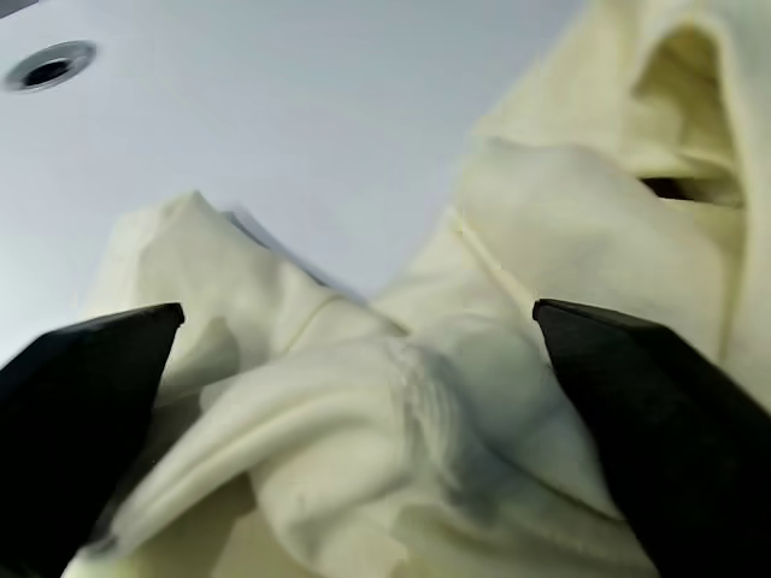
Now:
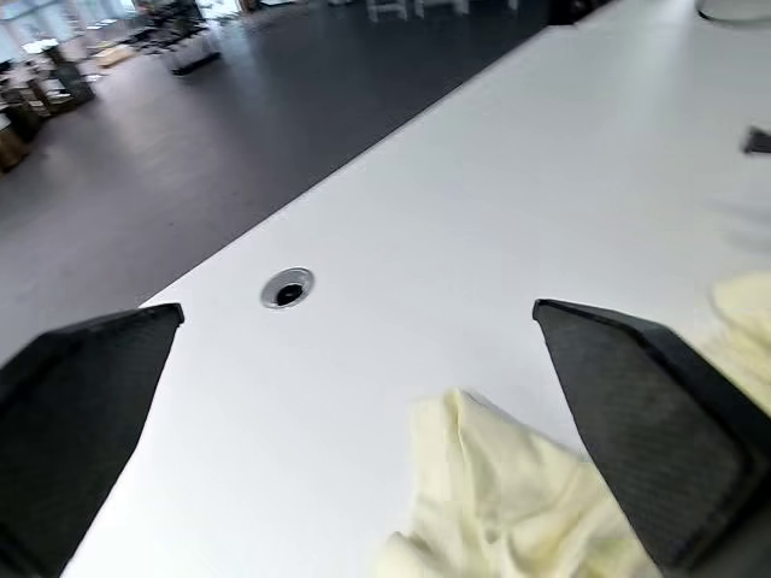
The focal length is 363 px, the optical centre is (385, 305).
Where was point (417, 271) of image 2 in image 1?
[245, 50]
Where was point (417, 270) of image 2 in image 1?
[246, 49]
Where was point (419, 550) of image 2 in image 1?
hidden
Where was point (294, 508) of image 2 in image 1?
out of view
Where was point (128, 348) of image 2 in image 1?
on the gripper
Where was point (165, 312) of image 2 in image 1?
on the gripper
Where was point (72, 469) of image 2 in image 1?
on the gripper
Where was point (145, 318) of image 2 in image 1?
on the gripper
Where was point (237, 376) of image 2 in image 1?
out of view
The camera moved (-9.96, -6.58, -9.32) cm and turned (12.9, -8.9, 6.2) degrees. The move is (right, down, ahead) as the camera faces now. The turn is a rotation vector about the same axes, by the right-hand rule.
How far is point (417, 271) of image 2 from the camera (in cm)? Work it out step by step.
Same point in image 1: (245, 50)
Lens distortion: small
Without the rotation = (245, 50) rotated by (-12.9, 8.9, -6.2) degrees = (300, 176)
Parallax in x = 300 - 417 = -117 px
Pixels from centre = 300 - 385 = -85 px
Depth = (focal length * move right - pixels from centre * move ahead) / parallax = (363 * (-9.96) - (-85) * (-9.32)) / (-117) = (-3615.48 - 792.2) / (-117) = -4407.68 / (-117) = 37.7 cm
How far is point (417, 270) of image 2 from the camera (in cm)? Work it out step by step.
Same point in image 1: (246, 49)
Lens distortion: small
Without the rotation = (246, 49) rotated by (-12.9, 8.9, -6.2) degrees = (301, 175)
Parallax in x = 301 - 417 = -116 px
Pixels from centre = 301 - 385 = -84 px
Depth = (focal length * move right - pixels from centre * move ahead) / parallax = (363 * (-9.96) - (-84) * (-9.32)) / (-116) = (-3615.48 - 782.88) / (-116) = -4398.36 / (-116) = 37.9 cm
